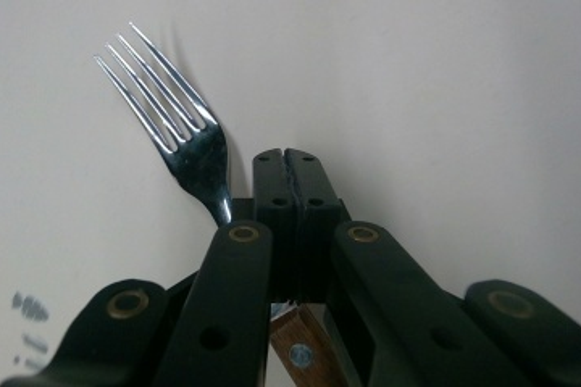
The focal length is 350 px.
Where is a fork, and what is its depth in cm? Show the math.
Pixel: (189, 141)
Edge pixels: (151, 141), (205, 105)
Size in the image = √((205 − 151)² + (141 − 105)²) = 65 px
True size ≈ 2.4 cm
Depth = focal length × true size ÷ size in the image = 350 × 2.4 ÷ 65 = 12.9 cm
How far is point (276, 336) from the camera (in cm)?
8.8
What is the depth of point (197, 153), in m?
0.12
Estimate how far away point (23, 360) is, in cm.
13.9
